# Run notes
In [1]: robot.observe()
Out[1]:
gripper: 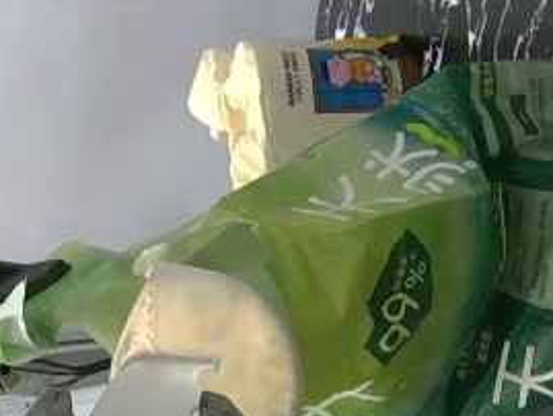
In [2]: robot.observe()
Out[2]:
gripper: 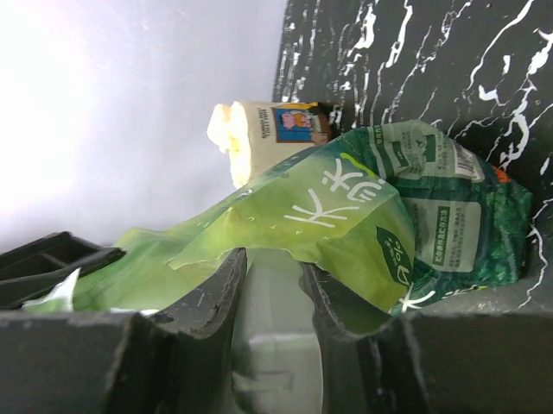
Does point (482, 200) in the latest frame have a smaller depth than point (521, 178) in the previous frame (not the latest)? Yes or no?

Yes

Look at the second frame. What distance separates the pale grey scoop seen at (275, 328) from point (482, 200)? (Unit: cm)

17.3cm

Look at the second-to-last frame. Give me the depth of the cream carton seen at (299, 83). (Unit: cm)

53.6cm

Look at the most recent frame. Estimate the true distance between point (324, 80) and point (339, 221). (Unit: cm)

32.1cm

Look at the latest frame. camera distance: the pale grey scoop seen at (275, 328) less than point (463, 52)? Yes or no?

Yes

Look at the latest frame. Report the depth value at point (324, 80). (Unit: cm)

43.4cm

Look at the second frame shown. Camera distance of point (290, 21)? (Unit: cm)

51.3cm

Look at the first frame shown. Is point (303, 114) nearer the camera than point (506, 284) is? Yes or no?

No

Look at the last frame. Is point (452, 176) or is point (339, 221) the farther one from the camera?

Point (452, 176)

